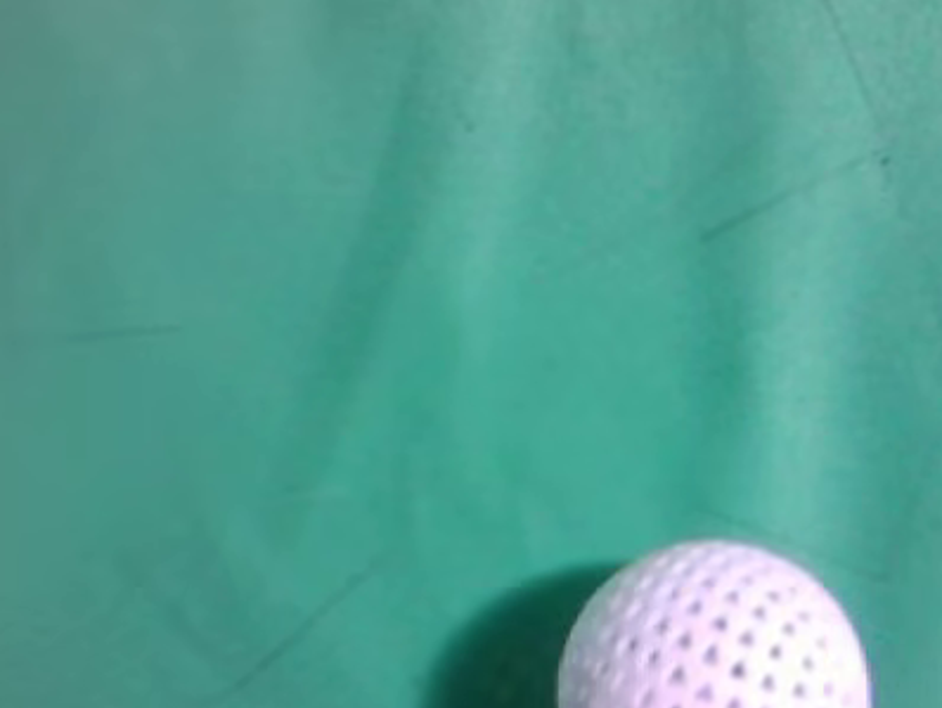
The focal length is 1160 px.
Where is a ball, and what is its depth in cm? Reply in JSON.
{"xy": [713, 692], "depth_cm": 14.3}
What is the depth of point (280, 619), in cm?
19.0
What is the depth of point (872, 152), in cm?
17.9
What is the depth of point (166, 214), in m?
0.194
